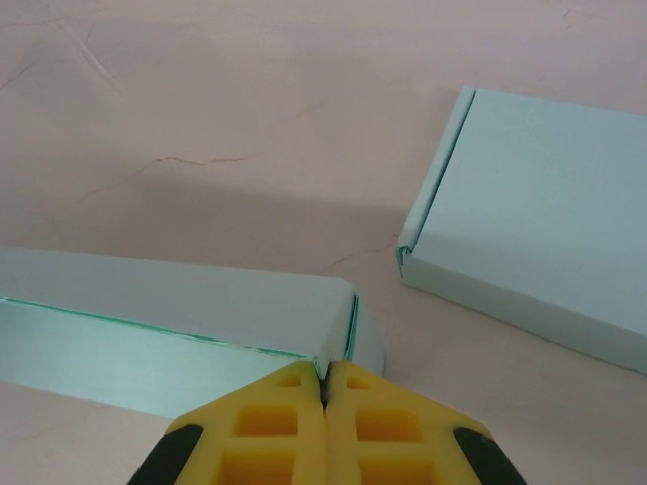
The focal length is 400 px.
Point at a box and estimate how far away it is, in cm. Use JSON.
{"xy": [524, 231], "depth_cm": 16.8}
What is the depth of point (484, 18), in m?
0.28
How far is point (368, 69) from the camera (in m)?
0.28
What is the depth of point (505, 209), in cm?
17.4
